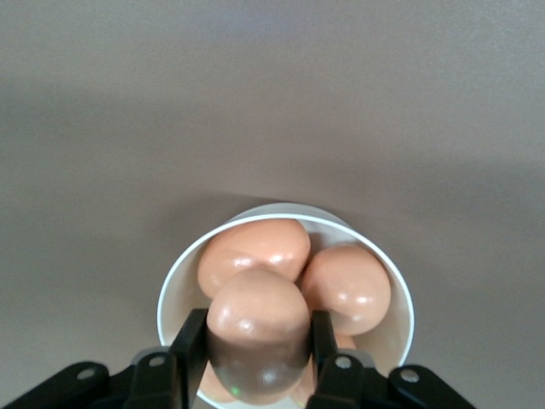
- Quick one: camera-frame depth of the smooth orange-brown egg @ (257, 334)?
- The camera is separated from the smooth orange-brown egg @ (257, 334) by 13.9 centimeters.
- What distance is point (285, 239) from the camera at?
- Measured from the camera, point (285, 239) is 17.8 centimeters away.
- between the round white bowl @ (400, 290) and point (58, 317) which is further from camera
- Of the pair the round white bowl @ (400, 290) and point (58, 317), the one farther out is point (58, 317).
